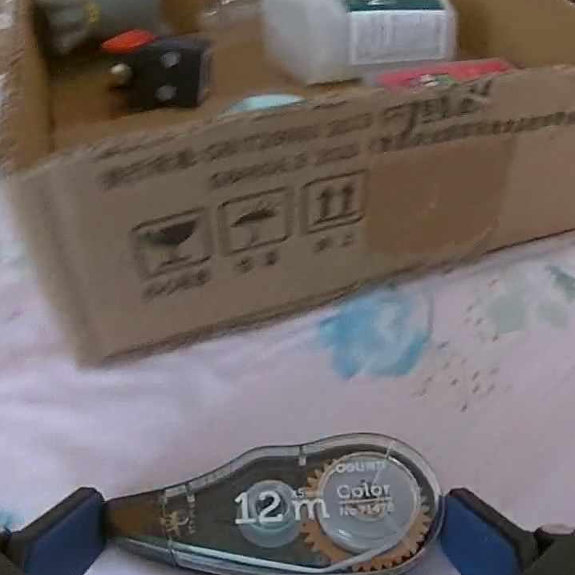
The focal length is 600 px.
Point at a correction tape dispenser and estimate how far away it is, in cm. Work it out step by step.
Pixel: (282, 524)
Edges: (111, 529), (445, 501)
Size in pixels = √((445 - 111)² + (529 - 501)²) = 335 px
Physical size ≈ 8.2 cm
Depth = focal length × physical size / size in pixels = 600 × 8.2 / 335 = 14.7 cm
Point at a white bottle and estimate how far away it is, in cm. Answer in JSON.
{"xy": [354, 30], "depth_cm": 24.0}
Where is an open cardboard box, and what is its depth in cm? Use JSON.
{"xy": [362, 195], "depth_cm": 16.8}
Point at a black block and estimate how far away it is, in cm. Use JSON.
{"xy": [166, 74], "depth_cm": 23.8}
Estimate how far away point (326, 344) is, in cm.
19.0
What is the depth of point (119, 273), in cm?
15.7
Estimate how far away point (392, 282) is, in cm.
20.5
